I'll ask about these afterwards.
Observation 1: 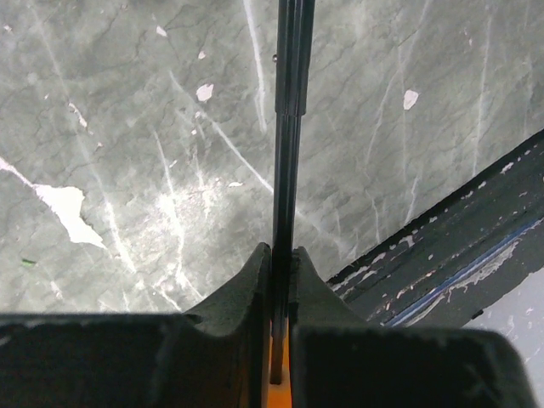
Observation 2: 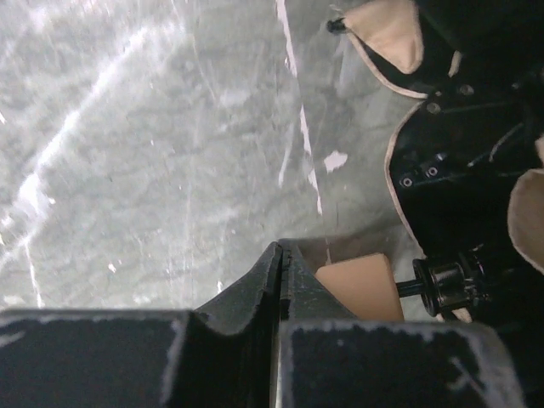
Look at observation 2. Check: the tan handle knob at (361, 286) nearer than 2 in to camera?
nope
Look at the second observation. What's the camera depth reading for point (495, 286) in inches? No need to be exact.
4 in
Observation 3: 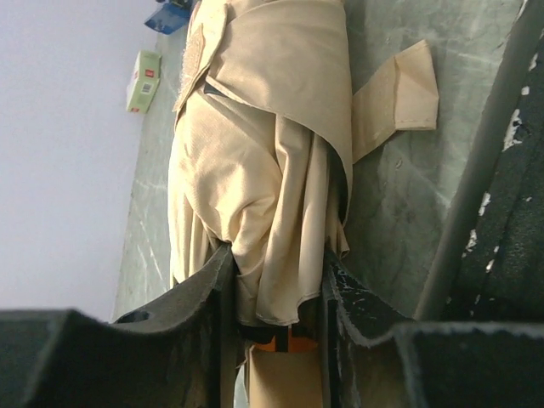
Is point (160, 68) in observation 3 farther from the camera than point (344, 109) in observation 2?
yep
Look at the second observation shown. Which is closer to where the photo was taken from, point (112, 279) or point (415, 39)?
point (415, 39)
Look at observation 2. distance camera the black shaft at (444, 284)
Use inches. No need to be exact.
5 in
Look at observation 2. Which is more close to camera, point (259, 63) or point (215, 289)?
point (259, 63)
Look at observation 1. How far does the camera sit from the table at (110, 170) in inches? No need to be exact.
7 in
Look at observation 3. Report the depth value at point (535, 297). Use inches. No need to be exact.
3 in
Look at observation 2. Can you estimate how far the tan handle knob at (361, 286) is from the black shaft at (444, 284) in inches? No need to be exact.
1 in
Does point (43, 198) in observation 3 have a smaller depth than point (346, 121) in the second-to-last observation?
nope
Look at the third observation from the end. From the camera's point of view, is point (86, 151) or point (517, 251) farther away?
point (517, 251)
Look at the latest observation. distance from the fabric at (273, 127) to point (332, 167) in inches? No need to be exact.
1 in
